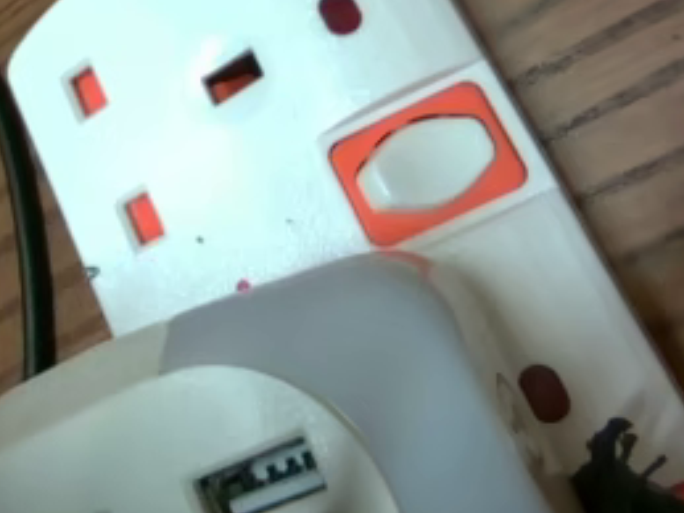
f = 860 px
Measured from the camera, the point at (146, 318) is 12.7 cm away.
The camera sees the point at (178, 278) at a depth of 12.5 cm.
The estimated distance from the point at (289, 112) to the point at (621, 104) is 4.9 cm.
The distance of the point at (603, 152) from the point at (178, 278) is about 6.4 cm.
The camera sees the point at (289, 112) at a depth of 11.9 cm.
